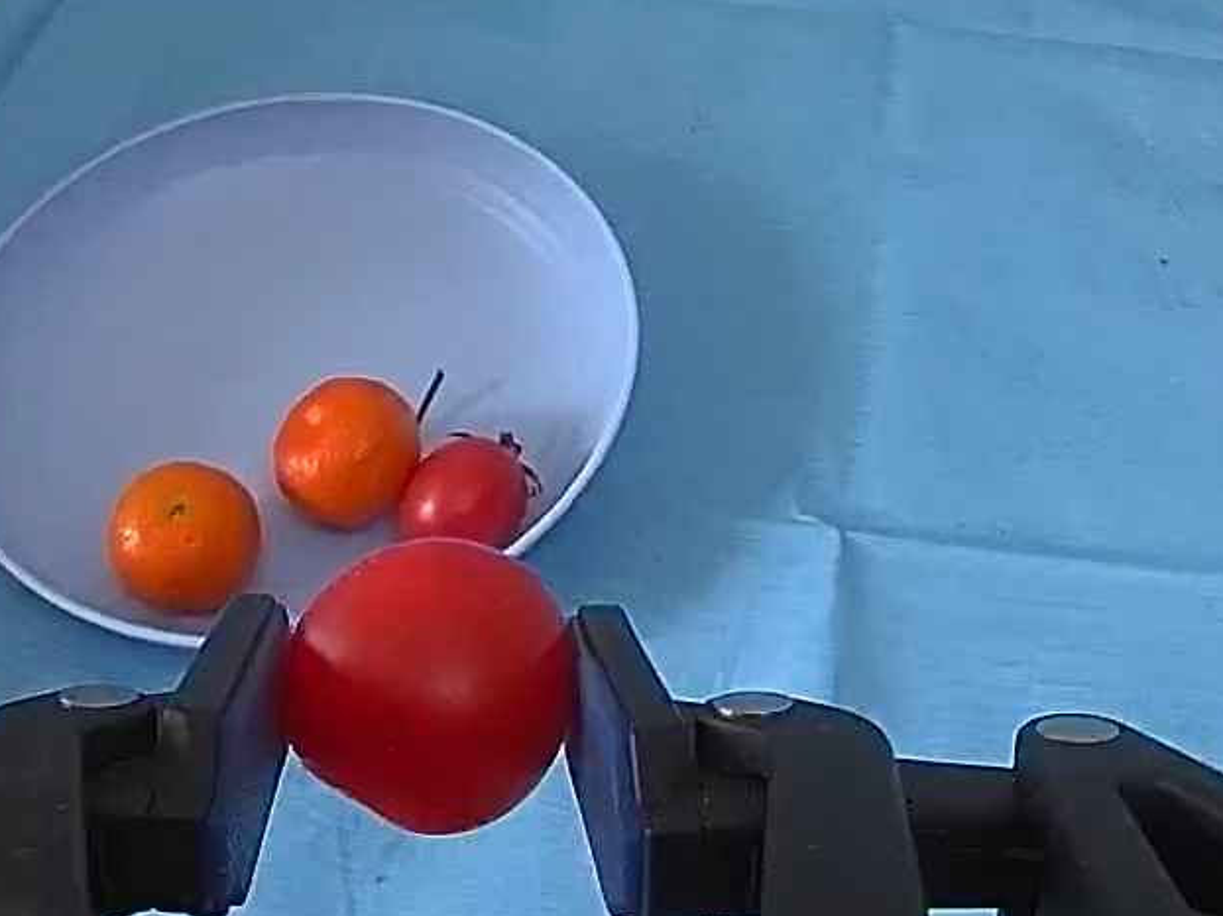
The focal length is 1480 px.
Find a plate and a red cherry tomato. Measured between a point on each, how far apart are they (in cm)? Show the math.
Plate: pixel (244, 256), depth: about 44.6 cm
Red cherry tomato: pixel (429, 673), depth: about 12.4 cm
Gap in the image plane: about 7.1 cm
Depth gap = 44.6 - 12.4 = 32.2 cm
Distance = sqrt(gap in the image plane^2 + depth gap^2) = sqrt(7.1^2 + 32.2^2) = 33.0 cm
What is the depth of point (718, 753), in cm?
9.9
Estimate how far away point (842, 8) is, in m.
0.505
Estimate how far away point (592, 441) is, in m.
0.368
